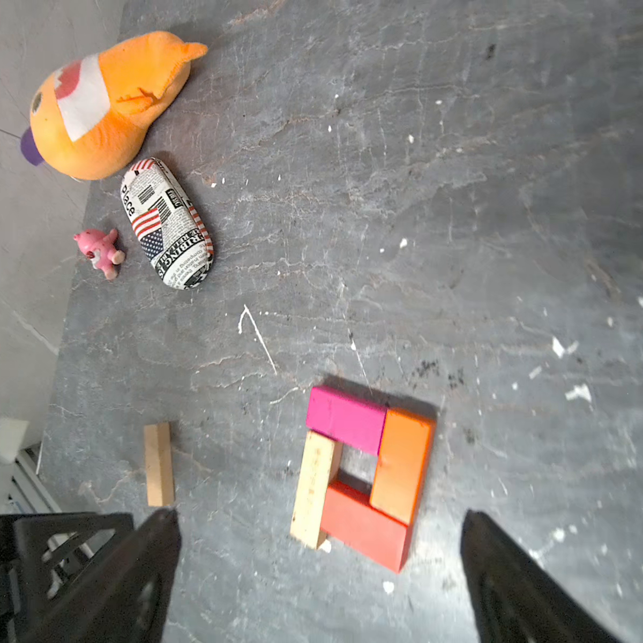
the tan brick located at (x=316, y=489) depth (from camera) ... 10.3 inches
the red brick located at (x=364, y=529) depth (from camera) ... 9.4 inches
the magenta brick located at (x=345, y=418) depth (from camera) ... 9.9 inches
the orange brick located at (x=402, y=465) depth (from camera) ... 9.0 inches
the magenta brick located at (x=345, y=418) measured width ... 1.3 inches
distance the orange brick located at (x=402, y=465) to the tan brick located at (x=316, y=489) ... 2.8 inches
